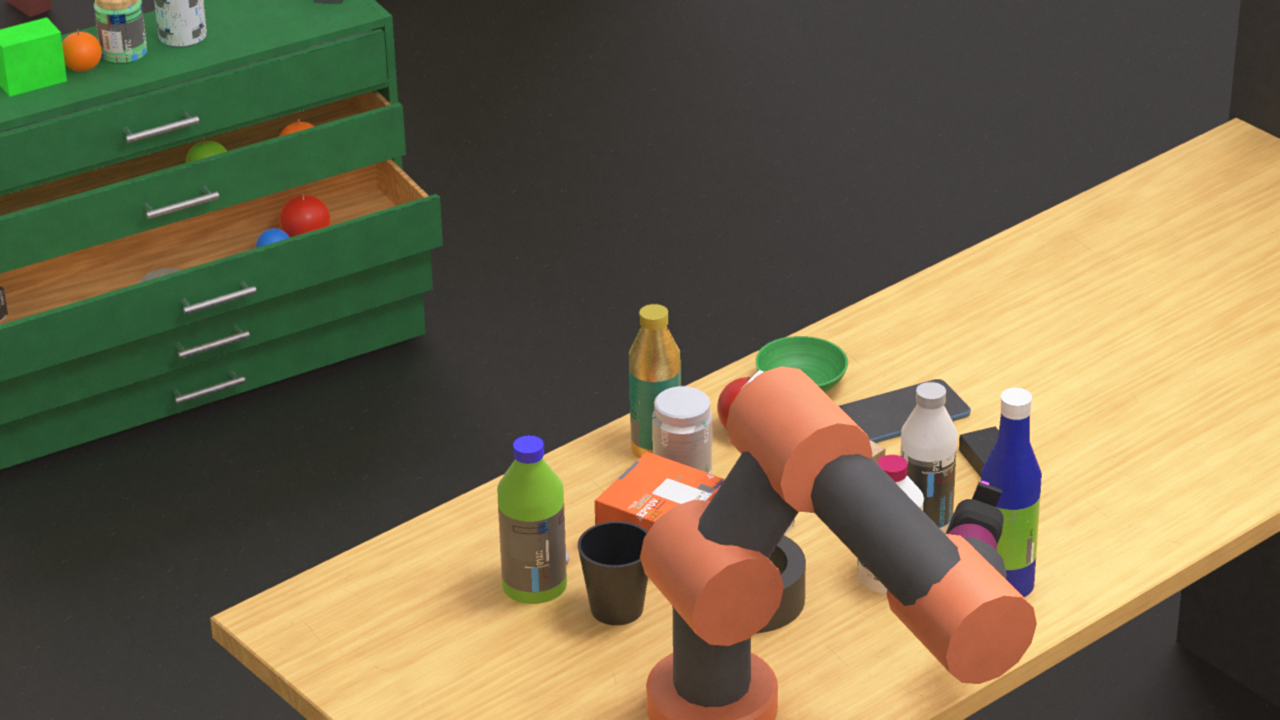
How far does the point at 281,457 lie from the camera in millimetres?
4913

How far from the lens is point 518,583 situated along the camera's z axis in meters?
3.201

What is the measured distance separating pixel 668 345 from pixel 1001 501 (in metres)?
0.421

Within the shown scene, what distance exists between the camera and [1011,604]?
285.7 cm

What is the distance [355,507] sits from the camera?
4.801 m

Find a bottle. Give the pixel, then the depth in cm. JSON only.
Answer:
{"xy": [532, 526], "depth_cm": 315.7}

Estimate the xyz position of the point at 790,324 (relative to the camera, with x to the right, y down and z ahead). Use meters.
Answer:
(0.248, -0.058, 5.203)

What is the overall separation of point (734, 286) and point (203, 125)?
3.190 feet

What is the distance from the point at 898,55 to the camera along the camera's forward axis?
19.576 feet

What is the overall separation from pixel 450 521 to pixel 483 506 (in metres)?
0.042

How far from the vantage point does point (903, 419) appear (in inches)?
136.14

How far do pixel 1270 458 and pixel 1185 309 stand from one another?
0.985ft

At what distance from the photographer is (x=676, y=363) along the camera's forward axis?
11.018 ft

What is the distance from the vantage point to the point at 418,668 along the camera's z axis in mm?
3129

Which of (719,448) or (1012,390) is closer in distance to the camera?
(1012,390)

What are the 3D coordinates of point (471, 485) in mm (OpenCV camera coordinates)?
(-258, 192, 4844)

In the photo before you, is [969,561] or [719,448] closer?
[969,561]
